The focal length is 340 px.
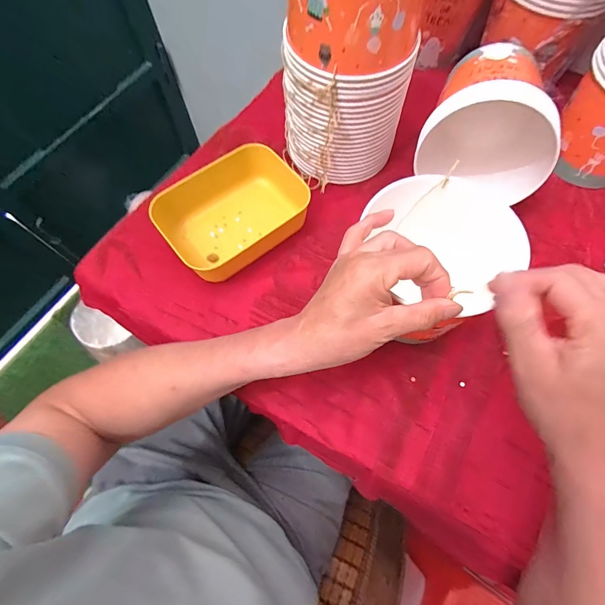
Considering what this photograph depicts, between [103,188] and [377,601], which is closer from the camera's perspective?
[377,601]

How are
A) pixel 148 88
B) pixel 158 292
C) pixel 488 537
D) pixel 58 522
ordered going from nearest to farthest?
pixel 58 522, pixel 488 537, pixel 158 292, pixel 148 88

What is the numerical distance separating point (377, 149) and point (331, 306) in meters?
0.338

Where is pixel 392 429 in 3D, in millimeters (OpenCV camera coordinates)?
(106, 151, 392)

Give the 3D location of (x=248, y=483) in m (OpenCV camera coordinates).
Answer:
(-0.088, 0.297, 0.546)

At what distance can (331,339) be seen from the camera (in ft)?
0.910

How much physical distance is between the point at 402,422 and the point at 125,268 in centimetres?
40.9

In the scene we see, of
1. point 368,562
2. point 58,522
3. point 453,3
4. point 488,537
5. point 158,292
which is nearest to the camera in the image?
point 58,522

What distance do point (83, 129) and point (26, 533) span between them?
4.398 feet

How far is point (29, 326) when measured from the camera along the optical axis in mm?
1372

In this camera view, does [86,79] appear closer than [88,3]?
No

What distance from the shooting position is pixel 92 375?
0.334m

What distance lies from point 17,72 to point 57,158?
10.07 inches

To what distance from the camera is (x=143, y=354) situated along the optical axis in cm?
34.1

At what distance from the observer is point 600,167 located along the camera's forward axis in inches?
19.13

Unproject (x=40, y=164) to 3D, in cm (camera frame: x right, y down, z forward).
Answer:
(-85.5, -44.7, 113.4)

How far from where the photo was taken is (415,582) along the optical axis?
2.207 ft

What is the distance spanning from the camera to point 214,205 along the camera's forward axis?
508 millimetres

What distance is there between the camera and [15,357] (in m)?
1.358

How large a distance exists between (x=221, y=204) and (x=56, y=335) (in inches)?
50.42

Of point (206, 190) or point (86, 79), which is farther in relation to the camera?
point (86, 79)

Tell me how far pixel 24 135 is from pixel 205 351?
1.190 m

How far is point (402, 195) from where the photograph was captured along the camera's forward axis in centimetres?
37.2
